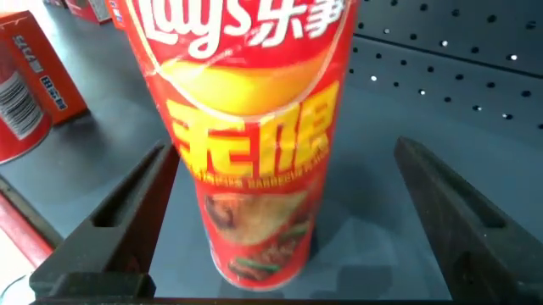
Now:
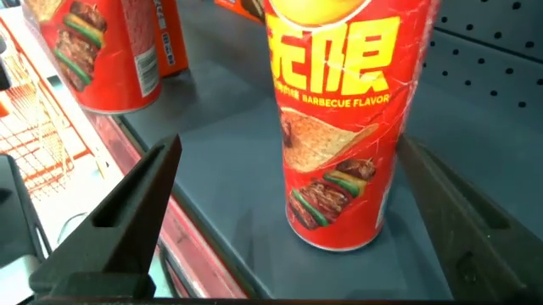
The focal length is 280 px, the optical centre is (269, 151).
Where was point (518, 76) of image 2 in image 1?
[441, 74]
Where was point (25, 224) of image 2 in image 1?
out of view
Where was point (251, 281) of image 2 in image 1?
out of view
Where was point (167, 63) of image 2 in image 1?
[57, 109]
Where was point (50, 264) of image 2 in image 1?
on the gripper
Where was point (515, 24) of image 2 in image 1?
[427, 25]
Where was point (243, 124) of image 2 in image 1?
hidden
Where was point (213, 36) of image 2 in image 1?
[119, 65]
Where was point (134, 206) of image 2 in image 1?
on the gripper
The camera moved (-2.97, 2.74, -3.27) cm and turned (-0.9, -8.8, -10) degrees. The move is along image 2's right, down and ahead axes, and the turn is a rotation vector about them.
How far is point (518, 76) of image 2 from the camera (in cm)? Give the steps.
In image 1: (441, 74)
Lens distortion: small
With the camera's turn undone = (441, 74) rotated by (0.9, 8.8, 10) degrees = (521, 99)
Shift in y = 99 − 76 = 23 px
Pixels from centre = 99 − 151 = -52 px
Depth = (focal length × move down − pixels from centre × move ahead) / shift = (280 × 2.74 − (-52) × (-3.27)) / 23 = (767.2 − 170.04) / 23 = 597.16 / 23 = 26.0 cm
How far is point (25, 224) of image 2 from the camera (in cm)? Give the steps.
In image 1: out of view, so can't triangulate
Depth ≈ 32.4 cm
